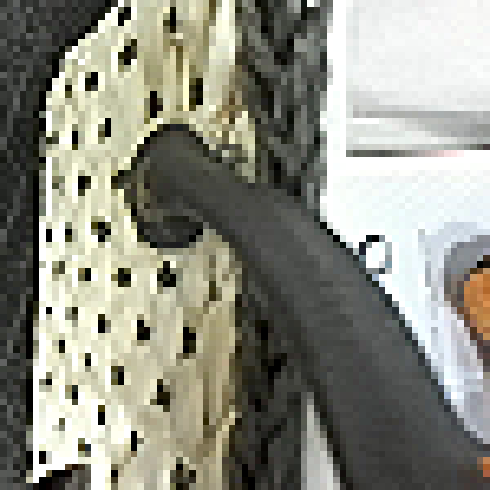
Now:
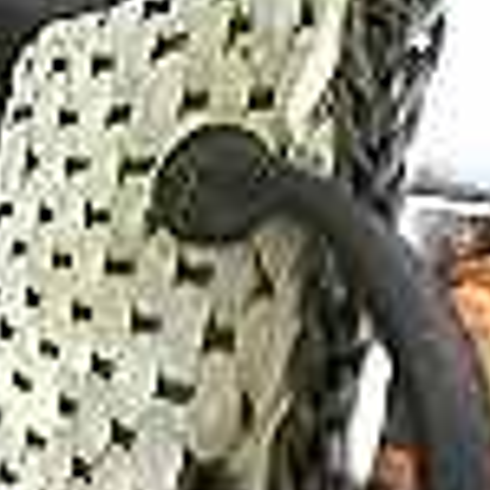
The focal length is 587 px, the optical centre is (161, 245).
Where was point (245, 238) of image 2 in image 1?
moved
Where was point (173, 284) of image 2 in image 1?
moved
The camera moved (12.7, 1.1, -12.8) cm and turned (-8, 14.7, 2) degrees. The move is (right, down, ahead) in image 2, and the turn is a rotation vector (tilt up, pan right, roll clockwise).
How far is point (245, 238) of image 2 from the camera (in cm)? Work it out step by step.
Match in image 1: it moved, so can't triangulate
Depth: about 14.3 cm
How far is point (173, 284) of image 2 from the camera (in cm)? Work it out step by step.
Match in image 1: it moved, so can't triangulate
Depth: about 16.3 cm
